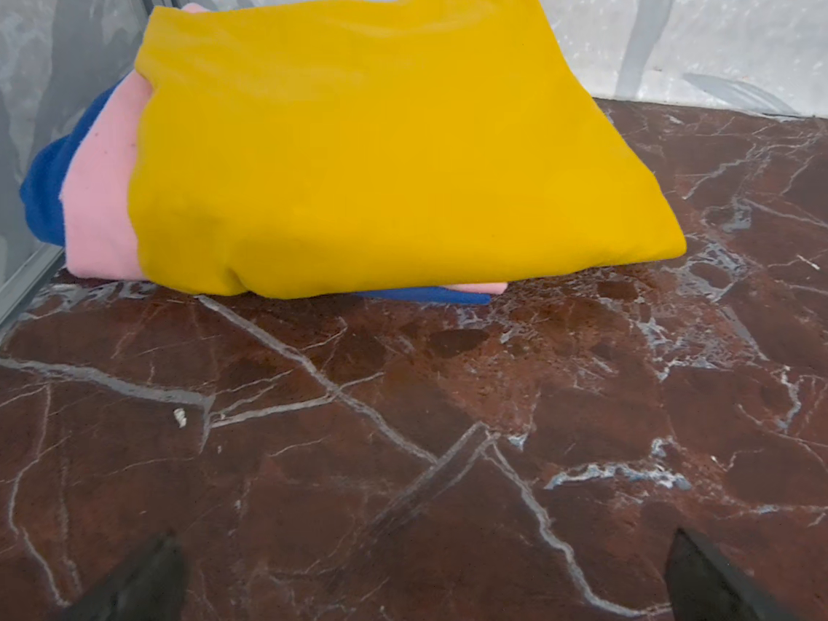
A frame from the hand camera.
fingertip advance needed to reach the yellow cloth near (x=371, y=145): 15.1 centimetres
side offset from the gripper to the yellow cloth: Left: 2.0 centimetres
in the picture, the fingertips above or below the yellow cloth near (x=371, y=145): Below
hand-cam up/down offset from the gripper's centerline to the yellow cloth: Up: 4.1 centimetres
